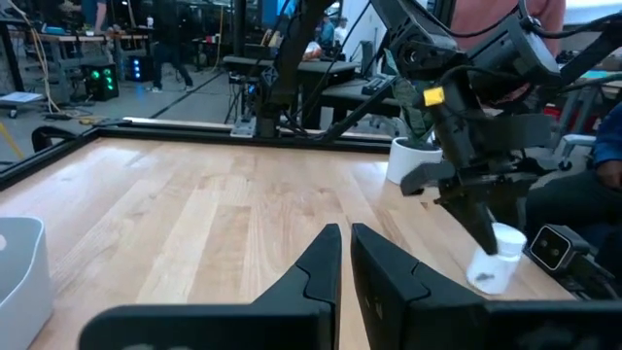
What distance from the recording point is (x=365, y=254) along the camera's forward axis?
8.3 centimetres

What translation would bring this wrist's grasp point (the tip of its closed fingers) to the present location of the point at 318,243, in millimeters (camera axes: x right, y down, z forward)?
(-9, -1, -21)

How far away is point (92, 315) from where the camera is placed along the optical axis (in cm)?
27.7

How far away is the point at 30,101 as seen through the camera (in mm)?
3645

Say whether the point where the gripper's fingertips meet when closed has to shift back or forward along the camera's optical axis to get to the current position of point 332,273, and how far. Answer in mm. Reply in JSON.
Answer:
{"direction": "back", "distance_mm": 40}

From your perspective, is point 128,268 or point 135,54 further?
point 135,54

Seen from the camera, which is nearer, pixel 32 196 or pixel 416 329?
pixel 416 329

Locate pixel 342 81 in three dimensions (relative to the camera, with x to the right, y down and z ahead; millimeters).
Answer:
(135, -453, 1470)

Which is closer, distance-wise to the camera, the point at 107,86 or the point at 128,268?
the point at 128,268

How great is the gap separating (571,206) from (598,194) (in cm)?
9.2

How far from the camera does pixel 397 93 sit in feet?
1.915

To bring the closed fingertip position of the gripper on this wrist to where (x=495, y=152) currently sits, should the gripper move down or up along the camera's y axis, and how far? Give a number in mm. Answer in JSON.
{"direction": "up", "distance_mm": 47}

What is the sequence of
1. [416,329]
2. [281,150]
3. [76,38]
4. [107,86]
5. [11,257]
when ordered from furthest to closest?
[107,86] > [76,38] > [281,150] > [11,257] > [416,329]

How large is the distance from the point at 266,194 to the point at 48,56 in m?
4.851

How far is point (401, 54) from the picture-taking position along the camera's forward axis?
395mm

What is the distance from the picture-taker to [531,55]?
0.301 meters

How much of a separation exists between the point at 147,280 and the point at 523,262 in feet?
1.506

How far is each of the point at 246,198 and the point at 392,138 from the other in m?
0.508

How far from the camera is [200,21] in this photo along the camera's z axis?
14.239 feet

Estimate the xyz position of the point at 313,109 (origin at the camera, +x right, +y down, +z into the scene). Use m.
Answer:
(-0.001, -0.279, 1.279)

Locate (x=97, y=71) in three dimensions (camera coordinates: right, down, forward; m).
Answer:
(-2.835, -1.400, 4.084)

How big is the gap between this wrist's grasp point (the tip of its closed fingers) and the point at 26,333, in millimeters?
278

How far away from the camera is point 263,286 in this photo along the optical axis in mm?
332

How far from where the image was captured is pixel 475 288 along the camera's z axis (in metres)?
0.355

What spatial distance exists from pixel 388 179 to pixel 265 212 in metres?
0.281

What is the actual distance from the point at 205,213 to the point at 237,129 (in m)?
0.368

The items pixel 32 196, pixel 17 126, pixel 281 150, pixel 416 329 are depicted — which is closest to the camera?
pixel 416 329
